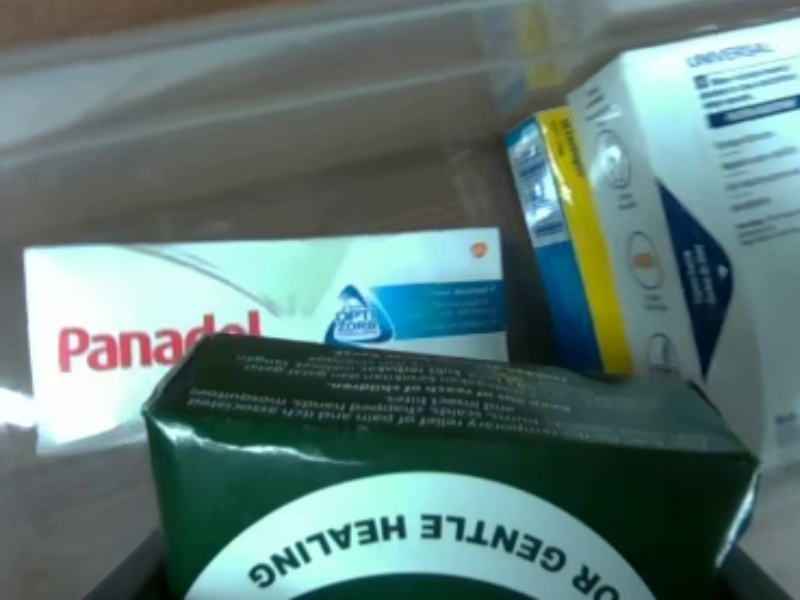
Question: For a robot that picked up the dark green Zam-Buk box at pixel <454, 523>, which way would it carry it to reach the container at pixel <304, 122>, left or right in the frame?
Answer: left

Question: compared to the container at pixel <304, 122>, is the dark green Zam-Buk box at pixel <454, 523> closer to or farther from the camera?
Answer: closer

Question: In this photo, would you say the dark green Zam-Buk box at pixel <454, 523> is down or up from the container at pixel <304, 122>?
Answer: down

